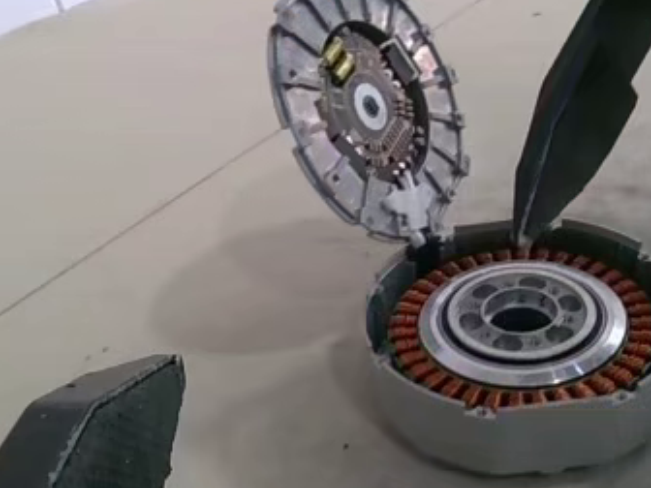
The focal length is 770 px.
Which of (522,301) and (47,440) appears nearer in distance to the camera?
(47,440)

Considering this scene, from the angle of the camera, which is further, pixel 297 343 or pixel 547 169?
pixel 297 343

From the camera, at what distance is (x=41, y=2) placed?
0.728 metres

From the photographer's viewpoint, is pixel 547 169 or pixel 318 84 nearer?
pixel 547 169

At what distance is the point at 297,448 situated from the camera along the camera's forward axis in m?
0.206

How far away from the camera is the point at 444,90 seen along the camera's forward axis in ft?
0.822

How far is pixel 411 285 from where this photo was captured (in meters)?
0.234

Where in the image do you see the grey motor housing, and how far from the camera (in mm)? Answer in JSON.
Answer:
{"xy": [500, 432], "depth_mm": 176}

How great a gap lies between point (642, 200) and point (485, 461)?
147mm

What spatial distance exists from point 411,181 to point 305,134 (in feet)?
0.137

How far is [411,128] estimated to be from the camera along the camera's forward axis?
9.75 inches

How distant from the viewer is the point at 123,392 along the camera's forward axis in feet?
0.274

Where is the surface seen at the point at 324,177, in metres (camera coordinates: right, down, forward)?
(0.000, -0.019, 0.222)

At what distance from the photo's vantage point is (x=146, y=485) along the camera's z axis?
0.291 ft

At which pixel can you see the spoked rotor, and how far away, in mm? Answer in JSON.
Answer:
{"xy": [423, 316], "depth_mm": 215}

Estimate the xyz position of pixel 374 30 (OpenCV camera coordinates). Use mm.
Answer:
(16, -64, 237)

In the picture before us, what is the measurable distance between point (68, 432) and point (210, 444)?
147 millimetres

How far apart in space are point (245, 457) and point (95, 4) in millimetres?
627

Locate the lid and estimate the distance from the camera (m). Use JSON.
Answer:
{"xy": [369, 91], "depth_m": 0.238}

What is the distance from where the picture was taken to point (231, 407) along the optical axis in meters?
0.225
